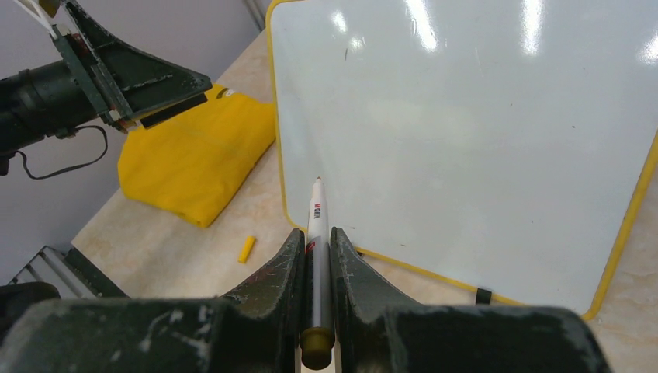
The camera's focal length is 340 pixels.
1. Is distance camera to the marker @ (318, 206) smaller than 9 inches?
Yes
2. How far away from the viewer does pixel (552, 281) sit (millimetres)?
About 284 millimetres
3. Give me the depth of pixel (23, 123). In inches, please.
About 11.2 inches
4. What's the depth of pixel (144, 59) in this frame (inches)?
About 11.7 inches
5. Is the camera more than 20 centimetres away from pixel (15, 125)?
Yes
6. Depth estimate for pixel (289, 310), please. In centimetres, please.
About 7.4 centimetres
